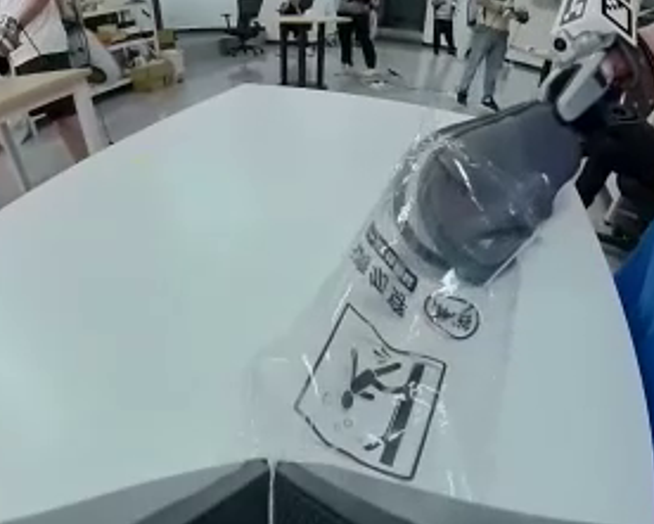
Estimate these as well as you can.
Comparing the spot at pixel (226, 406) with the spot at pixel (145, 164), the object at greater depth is the spot at pixel (145, 164).
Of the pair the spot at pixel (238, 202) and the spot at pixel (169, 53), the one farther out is the spot at pixel (169, 53).
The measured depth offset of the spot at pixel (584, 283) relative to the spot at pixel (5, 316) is 0.082 m.
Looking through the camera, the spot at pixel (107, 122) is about 2.874 m away.
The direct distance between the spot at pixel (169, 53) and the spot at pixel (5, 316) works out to 4.822 m.
